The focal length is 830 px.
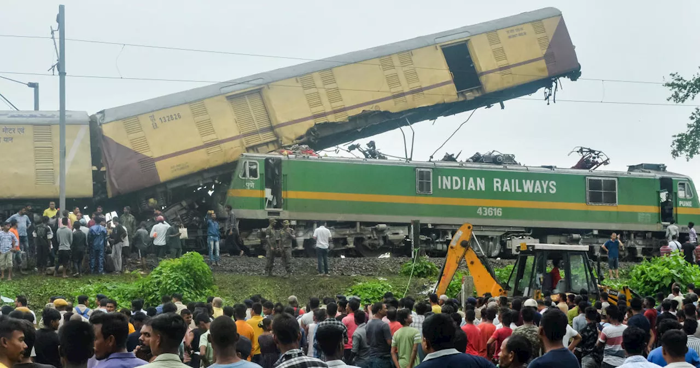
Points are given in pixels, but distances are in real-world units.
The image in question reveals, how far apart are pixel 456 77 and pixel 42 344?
19.3 m

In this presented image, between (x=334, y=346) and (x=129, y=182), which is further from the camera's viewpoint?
(x=129, y=182)

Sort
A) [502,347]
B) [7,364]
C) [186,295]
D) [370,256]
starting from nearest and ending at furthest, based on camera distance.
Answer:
[7,364], [502,347], [186,295], [370,256]

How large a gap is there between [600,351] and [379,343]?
2.40 metres

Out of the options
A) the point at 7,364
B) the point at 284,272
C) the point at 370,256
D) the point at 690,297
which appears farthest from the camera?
the point at 370,256

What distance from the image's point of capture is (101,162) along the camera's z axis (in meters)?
21.3

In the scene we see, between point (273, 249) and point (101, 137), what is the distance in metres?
5.74

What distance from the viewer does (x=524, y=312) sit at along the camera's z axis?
7664 mm

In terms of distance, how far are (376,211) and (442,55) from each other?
4.97 meters

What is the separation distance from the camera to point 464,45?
950 inches

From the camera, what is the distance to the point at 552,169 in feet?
82.9

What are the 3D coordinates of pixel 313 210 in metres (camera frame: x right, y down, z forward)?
(-0.99, 0.71, 22.09)

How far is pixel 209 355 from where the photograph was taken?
805 cm

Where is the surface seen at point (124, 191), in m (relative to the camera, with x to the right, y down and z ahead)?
(-5.77, 0.20, 21.11)

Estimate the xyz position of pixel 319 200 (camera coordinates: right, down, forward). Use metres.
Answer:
(-0.82, 0.45, 22.19)

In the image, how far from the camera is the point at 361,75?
23.1 metres

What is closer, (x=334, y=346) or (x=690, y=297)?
(x=334, y=346)

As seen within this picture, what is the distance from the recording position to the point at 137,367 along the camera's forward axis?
490cm

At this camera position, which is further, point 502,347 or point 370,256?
point 370,256

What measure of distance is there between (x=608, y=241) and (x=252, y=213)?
9295mm

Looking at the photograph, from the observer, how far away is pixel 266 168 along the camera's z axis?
853 inches

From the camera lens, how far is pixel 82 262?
18.0 metres

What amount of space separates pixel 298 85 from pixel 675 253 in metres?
10.5
